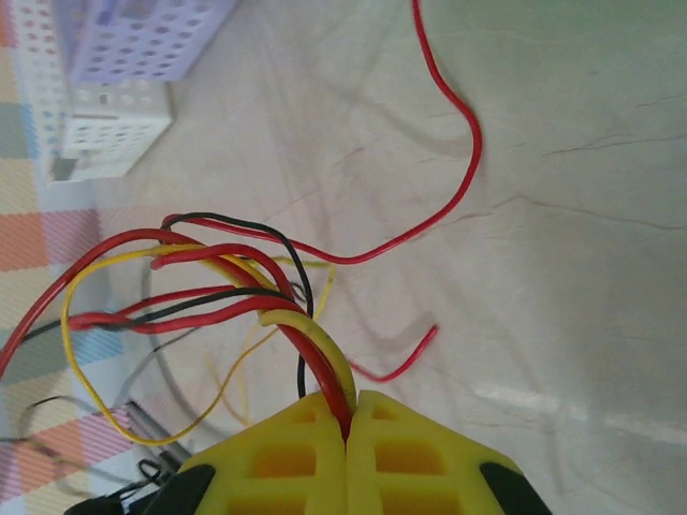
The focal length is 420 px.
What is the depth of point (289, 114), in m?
0.243
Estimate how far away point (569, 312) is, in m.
0.140
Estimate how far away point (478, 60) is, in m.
0.151
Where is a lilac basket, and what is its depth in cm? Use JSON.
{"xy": [113, 40], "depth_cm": 25.8}
